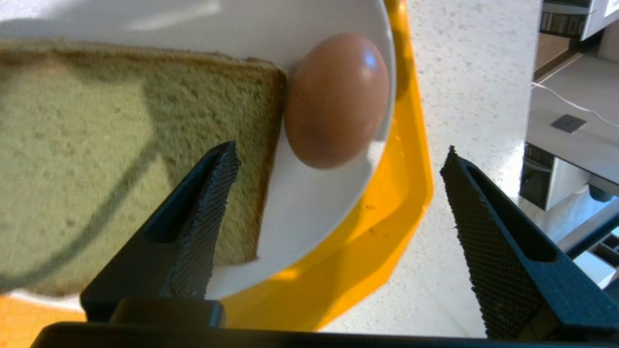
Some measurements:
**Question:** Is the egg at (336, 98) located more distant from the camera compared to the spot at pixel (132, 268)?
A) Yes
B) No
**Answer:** A)

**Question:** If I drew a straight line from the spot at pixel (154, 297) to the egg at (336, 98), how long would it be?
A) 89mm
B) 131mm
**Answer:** A)

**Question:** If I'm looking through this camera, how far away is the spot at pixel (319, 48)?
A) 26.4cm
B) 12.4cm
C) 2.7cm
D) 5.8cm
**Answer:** B)

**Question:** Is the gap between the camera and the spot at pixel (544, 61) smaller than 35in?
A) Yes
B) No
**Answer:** B)

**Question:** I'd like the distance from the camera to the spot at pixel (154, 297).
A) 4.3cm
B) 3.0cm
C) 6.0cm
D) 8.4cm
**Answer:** C)

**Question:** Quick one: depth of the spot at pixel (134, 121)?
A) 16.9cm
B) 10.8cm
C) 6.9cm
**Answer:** B)

